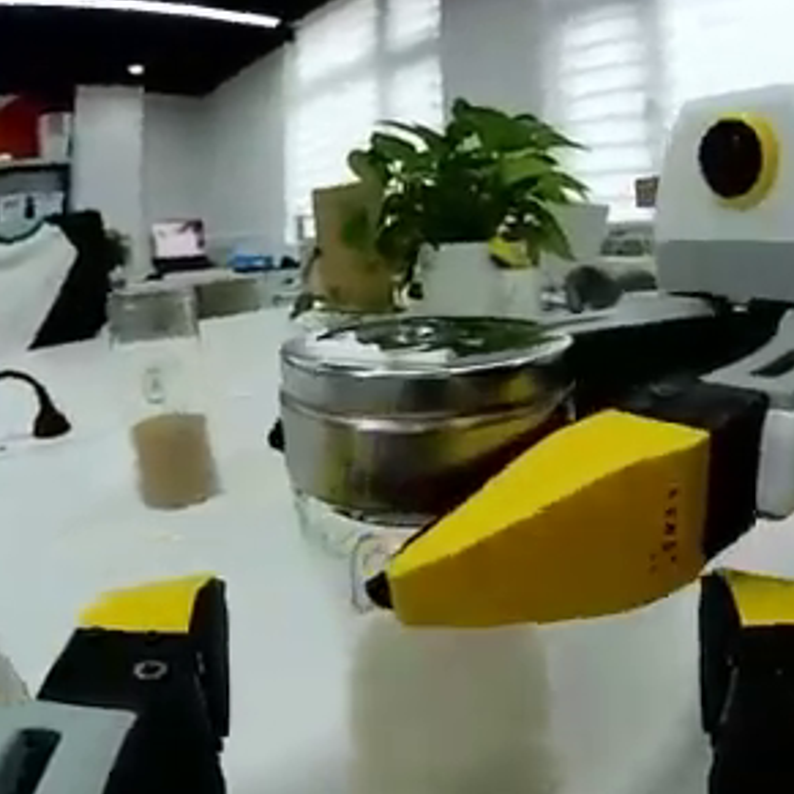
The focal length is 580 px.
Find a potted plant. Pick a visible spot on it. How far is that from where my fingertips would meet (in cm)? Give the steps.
Where the fingertips would meet: at (457, 551), depth ≈ 12.4 cm
Potted plant: at (470, 192), depth ≈ 84.5 cm
Forward = object depth − fingertip depth = 84.5 − 12.4 = 72.1 cm
Right of the fingertips ≈ 0.6 cm
Down from the fingertips ≈ -25.8 cm
Straight-line distance = √(forward² + right² + down²) = √(72.1² + 0.6² + (-25.8)²) = 76.6 cm
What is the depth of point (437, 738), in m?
0.138
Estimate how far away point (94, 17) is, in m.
3.409
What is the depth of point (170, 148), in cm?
472.5
